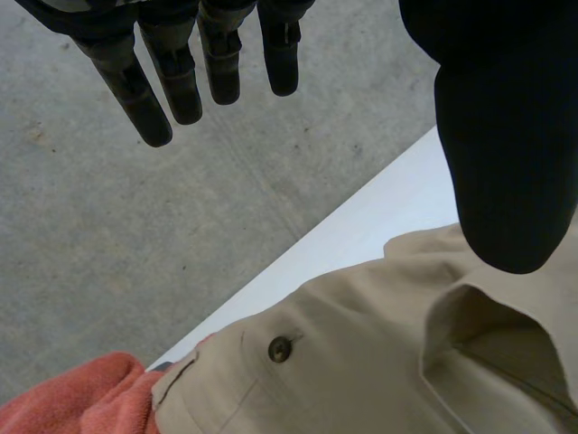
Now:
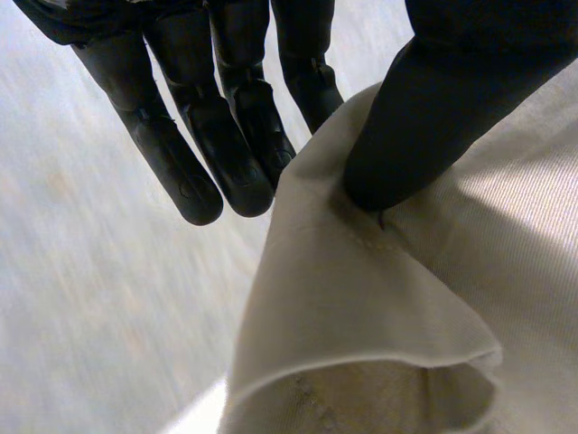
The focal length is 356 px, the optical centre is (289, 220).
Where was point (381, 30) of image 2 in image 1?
out of view
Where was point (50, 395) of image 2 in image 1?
[38, 320]
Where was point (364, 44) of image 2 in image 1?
out of view
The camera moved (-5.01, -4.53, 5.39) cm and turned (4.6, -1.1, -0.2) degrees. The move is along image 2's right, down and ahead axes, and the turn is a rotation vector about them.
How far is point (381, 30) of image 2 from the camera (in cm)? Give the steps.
In image 1: out of view, so can't triangulate
Depth ~ 68.1 cm
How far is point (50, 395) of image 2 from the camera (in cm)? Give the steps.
In image 1: (38, 320)
Lens distortion: small
Corrected for the turn = (38, 320) rotated by (-4.6, 1.1, 0.2) degrees = (41, 349)
Shift in y = 349 - 395 = -46 px
Pixels from centre = 349 - 220 = 129 px
Depth = (focal length * move down - pixels from centre * move ahead) / shift = (356 * (-4.53) - 129 * 5.39) / (-46) = (-1612.68 - 695.31) / (-46) = -2307.99 / (-46) = 50.2 cm
